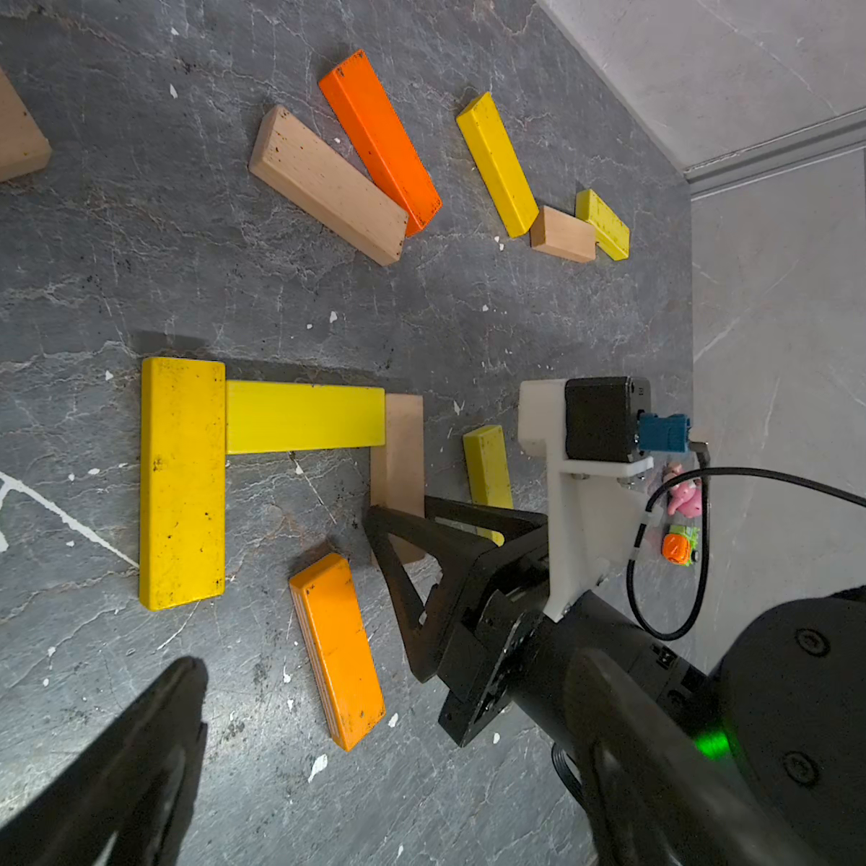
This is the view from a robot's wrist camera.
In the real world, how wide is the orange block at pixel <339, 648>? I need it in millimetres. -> My estimate is 31 mm.
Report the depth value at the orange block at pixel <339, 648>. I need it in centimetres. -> 23.7 cm.
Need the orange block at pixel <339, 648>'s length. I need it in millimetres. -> About 90 mm, I think.
